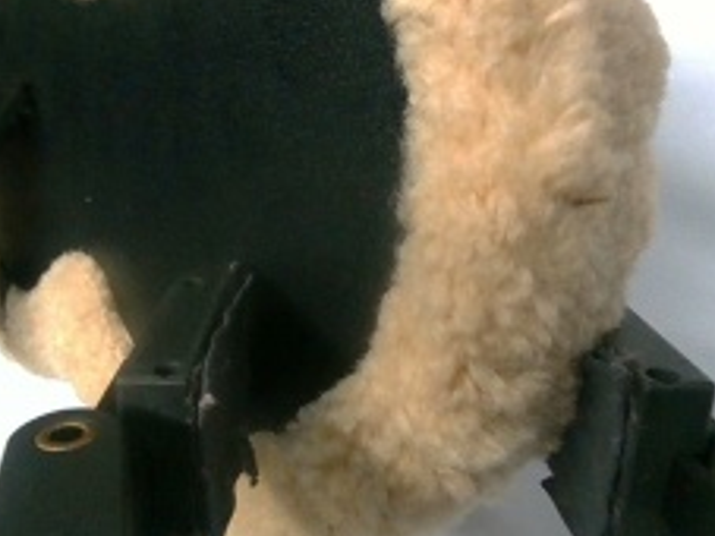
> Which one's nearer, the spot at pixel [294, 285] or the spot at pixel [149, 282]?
the spot at pixel [294, 285]
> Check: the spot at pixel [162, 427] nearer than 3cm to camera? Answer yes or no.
no
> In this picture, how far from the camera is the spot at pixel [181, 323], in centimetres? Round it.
8cm
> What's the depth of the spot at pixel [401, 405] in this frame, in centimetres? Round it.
8cm
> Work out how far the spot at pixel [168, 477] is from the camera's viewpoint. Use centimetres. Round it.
7cm
